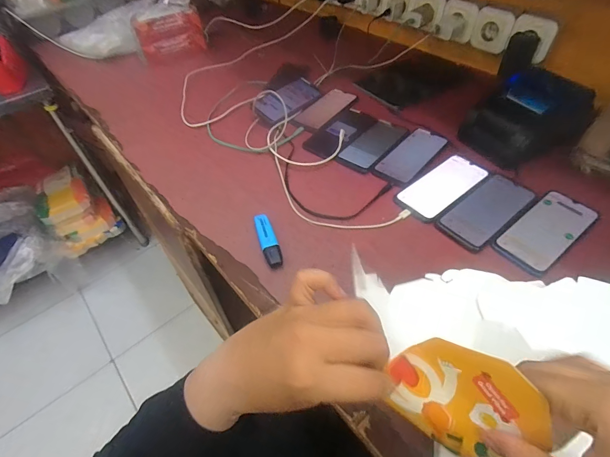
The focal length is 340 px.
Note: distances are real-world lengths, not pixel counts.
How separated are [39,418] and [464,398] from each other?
4.513ft

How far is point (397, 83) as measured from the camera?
0.976m

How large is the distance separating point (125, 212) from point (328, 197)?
3.705 feet

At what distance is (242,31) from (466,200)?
857 millimetres

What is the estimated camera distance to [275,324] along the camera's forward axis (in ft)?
0.812

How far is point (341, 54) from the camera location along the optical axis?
83.8 cm

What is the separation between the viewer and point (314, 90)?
78.9 centimetres

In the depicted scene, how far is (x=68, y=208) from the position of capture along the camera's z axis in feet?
3.996

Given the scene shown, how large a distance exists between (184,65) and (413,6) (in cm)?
63.3

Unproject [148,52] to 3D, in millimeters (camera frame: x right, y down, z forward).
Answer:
(-421, -473, 908)

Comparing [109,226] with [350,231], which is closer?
[350,231]

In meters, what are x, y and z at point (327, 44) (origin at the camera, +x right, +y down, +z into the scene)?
(0.070, -0.584, 1.078)

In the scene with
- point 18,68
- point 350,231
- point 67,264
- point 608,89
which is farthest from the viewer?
point 67,264

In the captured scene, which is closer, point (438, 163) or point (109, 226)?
point (438, 163)

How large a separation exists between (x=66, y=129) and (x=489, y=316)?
47.96 inches

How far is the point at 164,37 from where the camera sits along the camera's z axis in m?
0.908

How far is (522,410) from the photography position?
213 millimetres

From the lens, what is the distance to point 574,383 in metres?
0.190

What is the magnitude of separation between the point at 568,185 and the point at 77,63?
1.222 metres

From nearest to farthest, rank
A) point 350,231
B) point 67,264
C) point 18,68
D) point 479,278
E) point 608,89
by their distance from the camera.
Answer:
1. point 479,278
2. point 350,231
3. point 608,89
4. point 18,68
5. point 67,264

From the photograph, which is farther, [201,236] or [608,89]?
[608,89]

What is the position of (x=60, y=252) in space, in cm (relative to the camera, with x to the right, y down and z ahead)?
(-89.9, 9.0, 123.6)

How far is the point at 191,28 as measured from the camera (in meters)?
0.926
